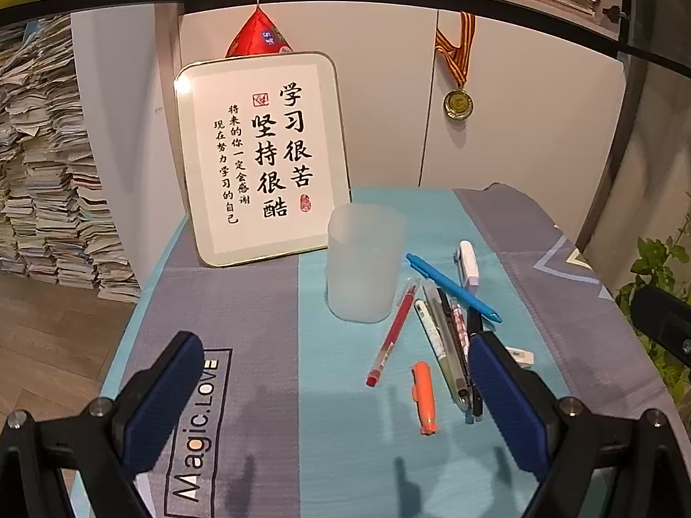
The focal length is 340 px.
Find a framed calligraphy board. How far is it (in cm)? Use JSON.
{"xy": [262, 139], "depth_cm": 37.0}
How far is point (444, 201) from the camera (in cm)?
52.1
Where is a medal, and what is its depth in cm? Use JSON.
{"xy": [457, 104], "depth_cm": 63.3}
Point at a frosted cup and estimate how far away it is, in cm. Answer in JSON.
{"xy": [364, 252], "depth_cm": 27.2}
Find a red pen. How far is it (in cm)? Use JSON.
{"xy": [408, 300], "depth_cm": 34.7}
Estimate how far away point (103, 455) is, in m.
0.048
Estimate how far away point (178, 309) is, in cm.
32.6
